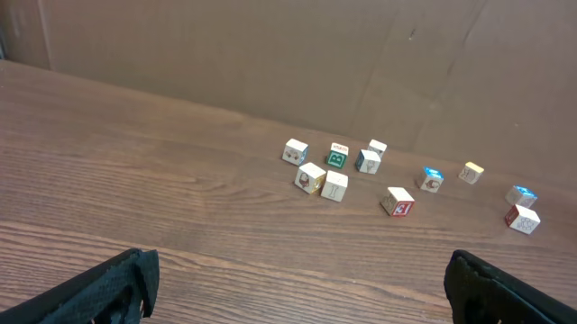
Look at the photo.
[request] How wide does the hand have to open to take the pale hammer-printed wooden cube at x=337, y=180?
[reply] Approx. 30 millimetres.
[request] the hammer-print cube at x=295, y=152, width
[reply] Approx. 36 millimetres.
